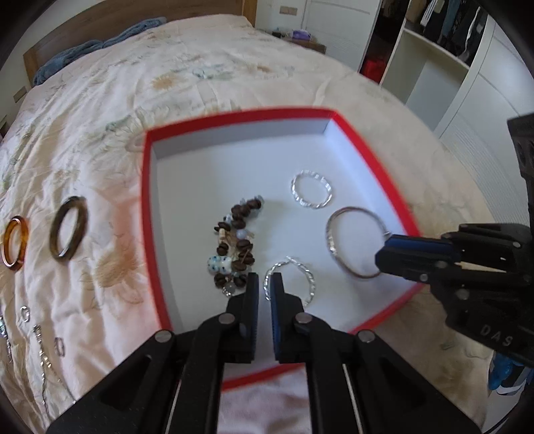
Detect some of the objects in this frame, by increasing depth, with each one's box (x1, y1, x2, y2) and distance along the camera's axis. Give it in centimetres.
- brown beaded bracelet: [208, 196, 264, 297], 14.0 cm
- small silver ring: [263, 256, 316, 307], 15.0 cm
- small silver ring: [325, 206, 391, 279], 16.6 cm
- red and white box: [142, 108, 421, 388], 17.8 cm
- small silver ring: [291, 170, 332, 209], 19.4 cm
- red bag: [360, 58, 386, 83], 97.4 cm

